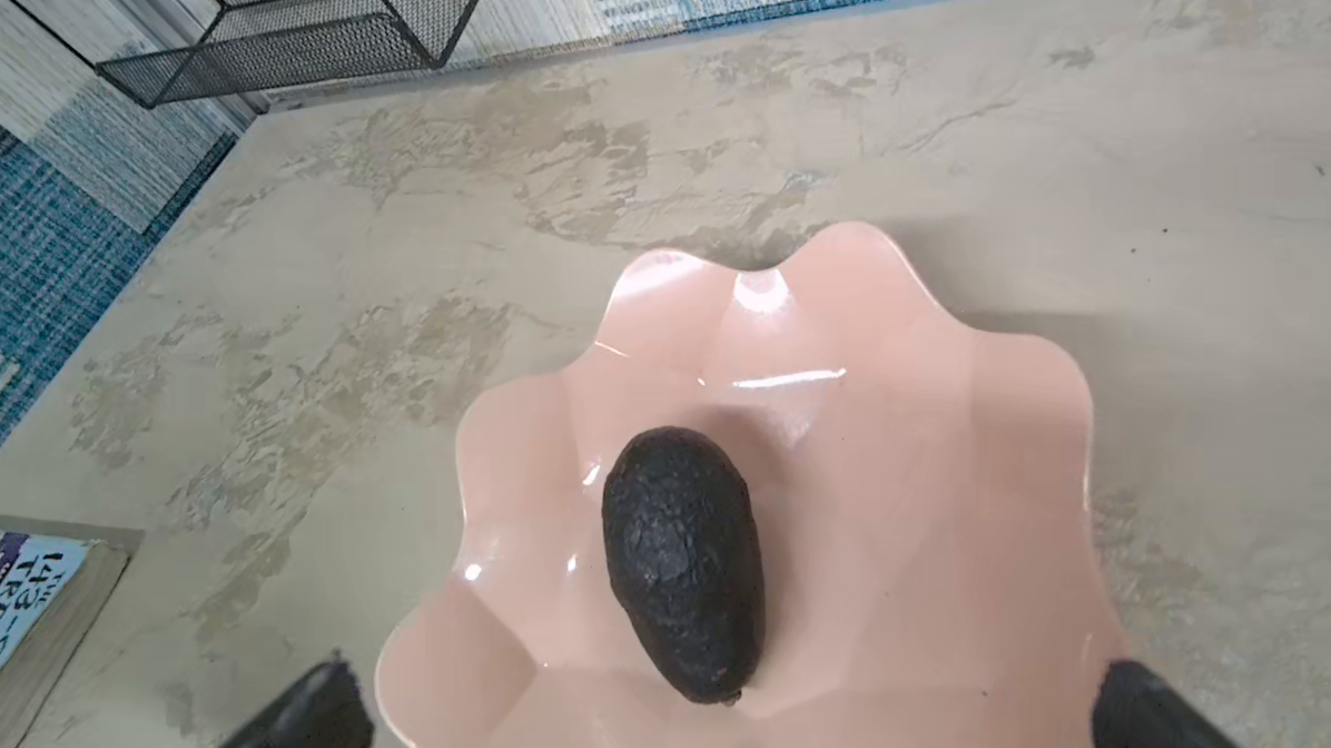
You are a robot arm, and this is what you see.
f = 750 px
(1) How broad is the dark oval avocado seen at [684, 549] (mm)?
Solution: Close to 54 mm.
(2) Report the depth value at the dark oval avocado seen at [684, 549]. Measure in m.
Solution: It's about 0.259 m away.
